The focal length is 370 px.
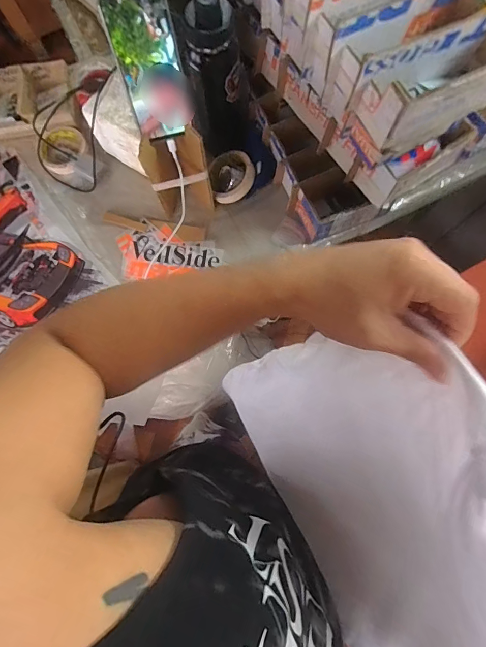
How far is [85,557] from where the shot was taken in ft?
0.538

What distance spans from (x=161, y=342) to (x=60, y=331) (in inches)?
3.24

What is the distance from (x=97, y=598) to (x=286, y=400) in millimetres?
291

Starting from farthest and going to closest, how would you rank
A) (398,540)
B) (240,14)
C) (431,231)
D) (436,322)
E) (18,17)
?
(18,17) > (431,231) > (240,14) > (398,540) > (436,322)

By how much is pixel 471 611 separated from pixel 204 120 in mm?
728

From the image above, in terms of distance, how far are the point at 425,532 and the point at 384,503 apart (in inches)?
1.48

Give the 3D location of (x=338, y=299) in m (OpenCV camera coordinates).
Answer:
(0.062, -0.016, 0.243)

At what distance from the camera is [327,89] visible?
1.696 ft

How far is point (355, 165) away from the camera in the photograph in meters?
0.583

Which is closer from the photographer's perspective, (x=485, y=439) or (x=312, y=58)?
(x=485, y=439)

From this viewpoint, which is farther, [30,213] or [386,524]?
[30,213]

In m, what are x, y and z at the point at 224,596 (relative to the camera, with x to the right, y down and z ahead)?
(-0.009, 0.143, 0.200)

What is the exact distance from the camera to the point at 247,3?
60.3 cm

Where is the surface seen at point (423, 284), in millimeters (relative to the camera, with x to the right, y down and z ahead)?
(109, -24, 226)

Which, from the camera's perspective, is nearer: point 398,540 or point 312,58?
point 398,540

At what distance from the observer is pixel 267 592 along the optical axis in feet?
0.778

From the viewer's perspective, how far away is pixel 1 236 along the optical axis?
0.716 m

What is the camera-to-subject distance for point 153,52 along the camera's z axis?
1.526ft

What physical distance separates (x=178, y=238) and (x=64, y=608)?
609 mm

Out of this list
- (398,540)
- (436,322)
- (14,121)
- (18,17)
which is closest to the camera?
(436,322)

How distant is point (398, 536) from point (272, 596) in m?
0.143

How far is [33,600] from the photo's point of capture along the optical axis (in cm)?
13.9

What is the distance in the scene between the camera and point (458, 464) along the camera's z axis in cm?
26.1
